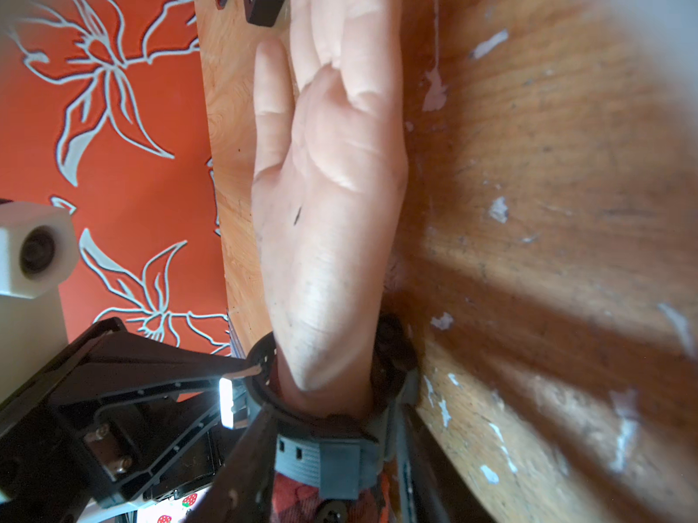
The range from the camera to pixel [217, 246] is 0.650 m.
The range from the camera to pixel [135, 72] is 0.503 m.
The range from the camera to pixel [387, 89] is 0.080 m.
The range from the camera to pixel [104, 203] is 0.529 m.
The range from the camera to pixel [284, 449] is 0.098 m.
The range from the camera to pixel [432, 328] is 0.118 m.
